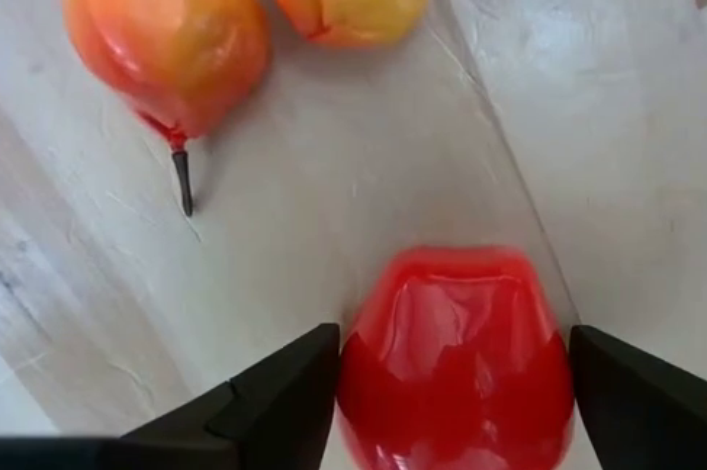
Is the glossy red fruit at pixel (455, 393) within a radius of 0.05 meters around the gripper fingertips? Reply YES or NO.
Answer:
YES
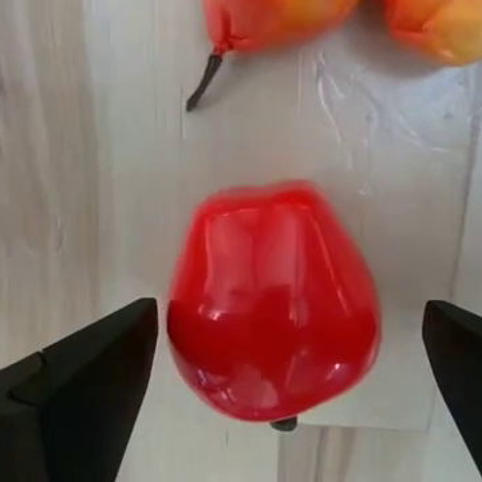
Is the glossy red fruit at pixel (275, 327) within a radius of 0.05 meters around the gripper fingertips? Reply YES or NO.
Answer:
YES
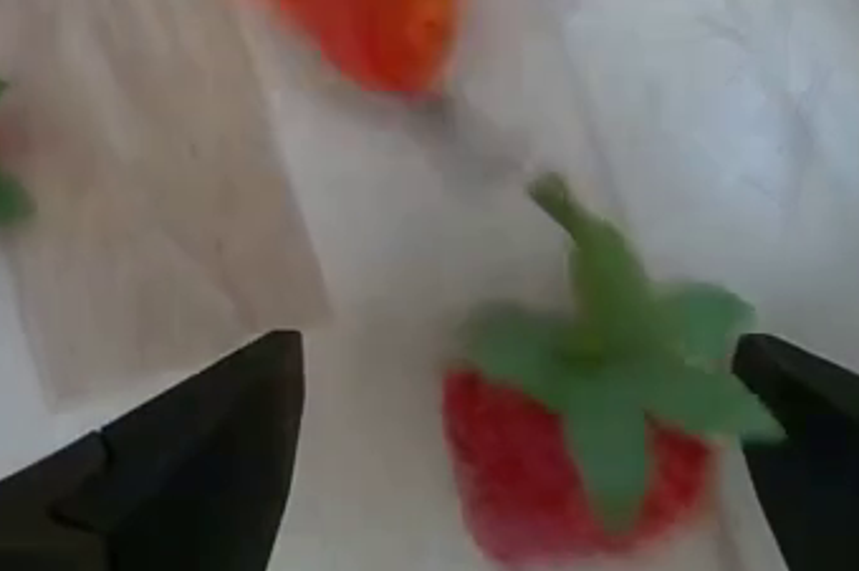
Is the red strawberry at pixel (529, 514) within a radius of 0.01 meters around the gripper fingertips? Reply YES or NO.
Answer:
NO
